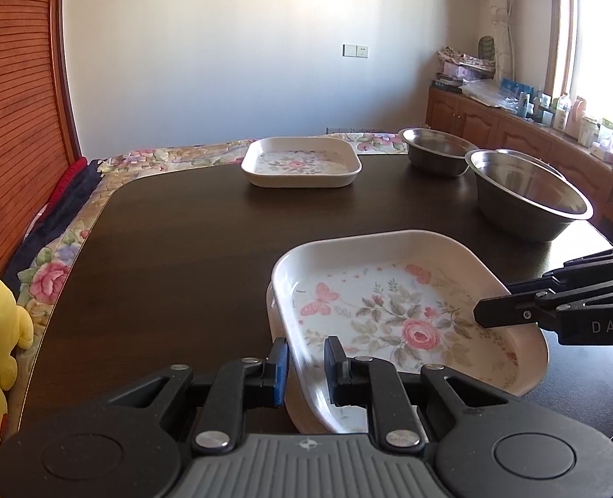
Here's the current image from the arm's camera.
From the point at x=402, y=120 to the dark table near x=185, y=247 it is 2.245 metres.
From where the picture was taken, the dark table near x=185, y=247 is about 0.279 metres away.
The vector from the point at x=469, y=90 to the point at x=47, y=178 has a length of 2.160 metres.
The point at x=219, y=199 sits 0.352 metres from the camera.
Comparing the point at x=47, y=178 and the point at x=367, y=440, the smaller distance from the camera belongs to the point at x=367, y=440.
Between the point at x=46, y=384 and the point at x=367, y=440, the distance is 0.222 metres.
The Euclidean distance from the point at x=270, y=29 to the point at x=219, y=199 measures 1.840 metres.
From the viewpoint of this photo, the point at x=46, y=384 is 0.152 metres away.
